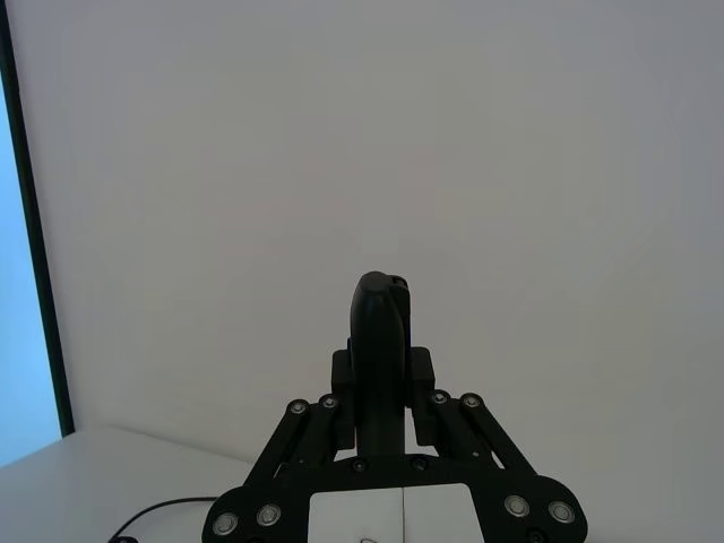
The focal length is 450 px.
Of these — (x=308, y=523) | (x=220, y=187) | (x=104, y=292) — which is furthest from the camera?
(x=104, y=292)

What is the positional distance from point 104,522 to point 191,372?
0.216 metres

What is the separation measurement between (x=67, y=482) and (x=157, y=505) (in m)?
0.160

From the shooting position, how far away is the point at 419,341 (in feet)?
1.722

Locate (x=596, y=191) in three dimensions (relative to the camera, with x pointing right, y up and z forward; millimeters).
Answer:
(222, 76, 422)

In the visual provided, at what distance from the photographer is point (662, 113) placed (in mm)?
390

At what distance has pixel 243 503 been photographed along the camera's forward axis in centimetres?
10.3

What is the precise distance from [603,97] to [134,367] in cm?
76.4

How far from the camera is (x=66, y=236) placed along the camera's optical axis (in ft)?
2.425

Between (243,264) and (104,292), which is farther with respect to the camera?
(104,292)

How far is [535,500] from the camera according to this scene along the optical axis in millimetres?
101

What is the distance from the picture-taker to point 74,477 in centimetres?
62.6

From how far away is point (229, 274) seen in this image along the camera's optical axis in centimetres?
61.8

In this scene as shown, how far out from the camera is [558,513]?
9.8 cm

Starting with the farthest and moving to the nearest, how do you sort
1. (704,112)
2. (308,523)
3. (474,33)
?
(474,33) > (704,112) > (308,523)

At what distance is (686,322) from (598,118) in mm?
209

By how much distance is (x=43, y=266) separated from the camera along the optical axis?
779 millimetres

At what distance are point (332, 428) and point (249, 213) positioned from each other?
0.480 meters

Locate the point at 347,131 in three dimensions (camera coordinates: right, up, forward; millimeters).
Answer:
(-19, 160, 508)

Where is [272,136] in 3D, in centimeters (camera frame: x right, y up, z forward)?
(-11.4, 16.7, 54.8)

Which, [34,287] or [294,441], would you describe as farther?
[34,287]

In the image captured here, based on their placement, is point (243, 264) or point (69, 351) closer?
point (243, 264)

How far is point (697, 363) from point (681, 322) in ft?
0.139
